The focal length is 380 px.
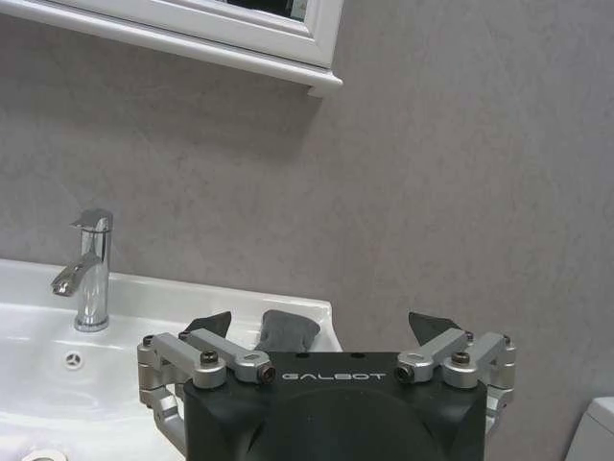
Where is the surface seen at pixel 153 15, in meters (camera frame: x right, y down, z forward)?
(-0.195, -0.284, 0.485)

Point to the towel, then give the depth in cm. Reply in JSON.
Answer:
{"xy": [289, 329], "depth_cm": 61.6}

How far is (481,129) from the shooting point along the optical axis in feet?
2.294

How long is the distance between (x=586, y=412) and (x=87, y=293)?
1094mm

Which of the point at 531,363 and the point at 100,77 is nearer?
the point at 100,77

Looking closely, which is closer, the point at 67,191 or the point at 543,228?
the point at 67,191

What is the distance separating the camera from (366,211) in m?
0.707

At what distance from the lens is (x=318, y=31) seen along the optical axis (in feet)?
1.694

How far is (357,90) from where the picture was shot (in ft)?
2.143

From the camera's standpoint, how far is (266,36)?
509 mm

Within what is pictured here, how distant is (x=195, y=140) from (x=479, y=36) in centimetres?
53.3

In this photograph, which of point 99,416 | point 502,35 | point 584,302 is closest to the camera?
point 99,416

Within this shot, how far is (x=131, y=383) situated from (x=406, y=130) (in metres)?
0.623

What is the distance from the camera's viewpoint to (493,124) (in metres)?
0.701

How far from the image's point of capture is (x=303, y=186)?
67.9 centimetres

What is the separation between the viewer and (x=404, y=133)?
2.238 ft

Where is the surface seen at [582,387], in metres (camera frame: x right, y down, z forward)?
(0.662, 0.365, 0.875)

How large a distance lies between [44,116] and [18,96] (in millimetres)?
44
